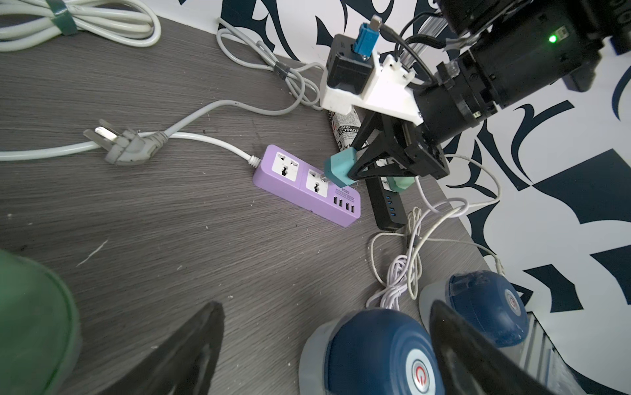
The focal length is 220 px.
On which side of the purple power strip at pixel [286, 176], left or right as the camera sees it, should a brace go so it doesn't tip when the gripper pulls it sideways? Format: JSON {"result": "right"}
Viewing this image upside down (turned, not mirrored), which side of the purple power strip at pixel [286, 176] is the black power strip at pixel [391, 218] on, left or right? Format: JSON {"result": "left"}
